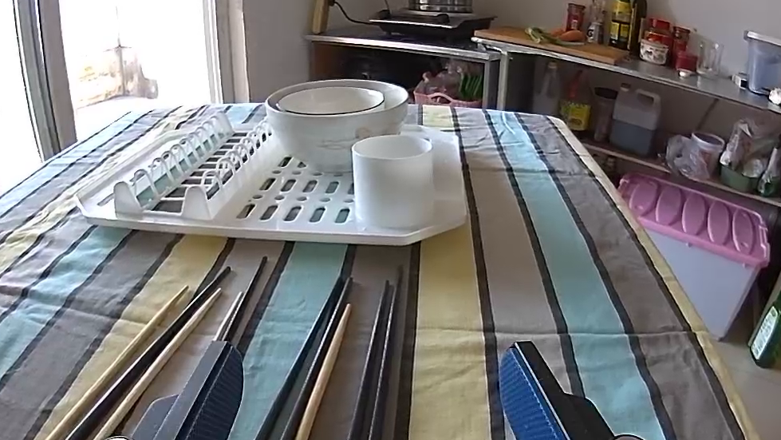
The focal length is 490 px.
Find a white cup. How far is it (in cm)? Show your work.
Pixel: (391, 164)
Edge pixels: (354, 183), (432, 180)
Size in pixels = sqrt((432 - 354)^2 + (183 - 180)^2) = 78 px
Actual size: about 6.4 cm
Depth = focal length * actual size / size in pixels = 490 * 6.4 / 78 = 40.2 cm
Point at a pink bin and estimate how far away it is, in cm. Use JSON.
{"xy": [714, 243], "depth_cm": 111.2}
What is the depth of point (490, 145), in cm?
62.1
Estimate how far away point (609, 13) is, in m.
1.452
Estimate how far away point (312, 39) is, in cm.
167.5
